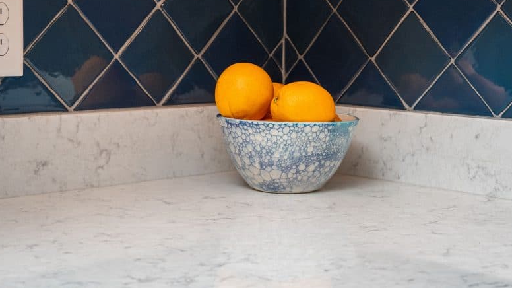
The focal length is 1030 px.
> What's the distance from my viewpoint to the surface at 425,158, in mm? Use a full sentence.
The surface at 425,158 appears at a camera distance of 1377 millimeters.
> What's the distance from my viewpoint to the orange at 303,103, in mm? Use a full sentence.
The orange at 303,103 appears at a camera distance of 1294 millimeters.
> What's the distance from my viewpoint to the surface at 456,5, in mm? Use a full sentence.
The surface at 456,5 appears at a camera distance of 1359 millimeters.
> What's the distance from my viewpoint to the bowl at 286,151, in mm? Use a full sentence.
The bowl at 286,151 appears at a camera distance of 1280 millimeters.
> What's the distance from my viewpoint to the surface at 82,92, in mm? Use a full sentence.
The surface at 82,92 appears at a camera distance of 1353 millimeters.
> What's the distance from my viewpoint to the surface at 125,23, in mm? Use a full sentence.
The surface at 125,23 appears at a camera distance of 1394 millimeters.
